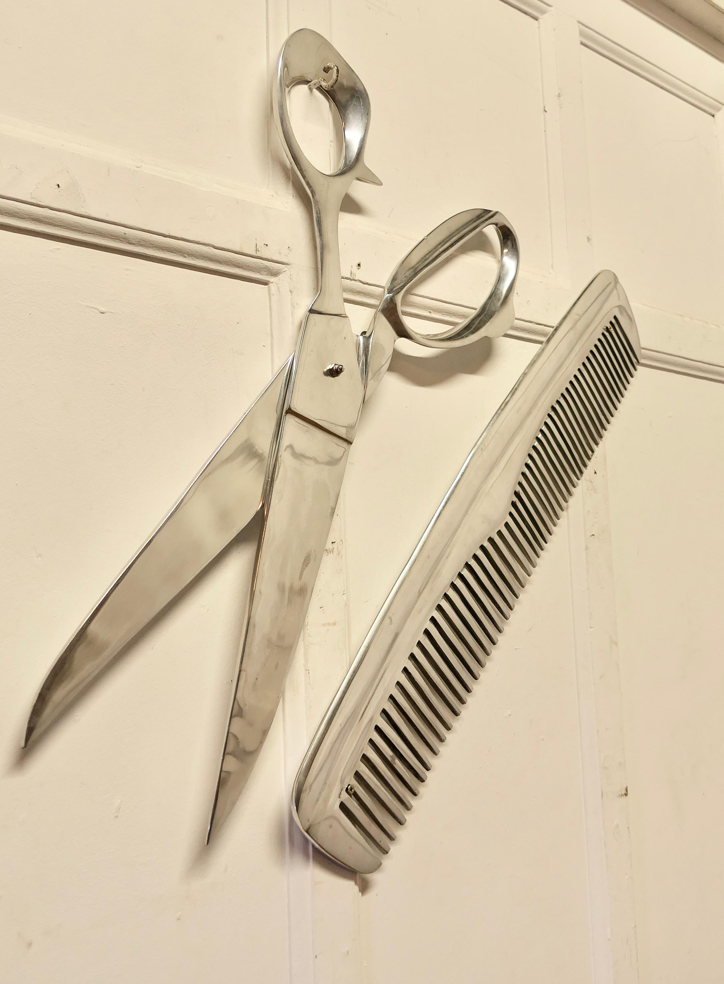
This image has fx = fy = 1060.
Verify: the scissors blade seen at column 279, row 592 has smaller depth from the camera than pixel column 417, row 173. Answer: Yep.
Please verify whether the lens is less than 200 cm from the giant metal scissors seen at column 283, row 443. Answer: Yep.
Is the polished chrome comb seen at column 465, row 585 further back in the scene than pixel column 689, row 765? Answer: Nope.
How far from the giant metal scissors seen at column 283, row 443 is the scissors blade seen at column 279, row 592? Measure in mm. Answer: About 163 mm.
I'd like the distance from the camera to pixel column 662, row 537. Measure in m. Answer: About 1.658 m.
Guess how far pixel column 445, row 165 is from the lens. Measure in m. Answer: About 1.481 m.
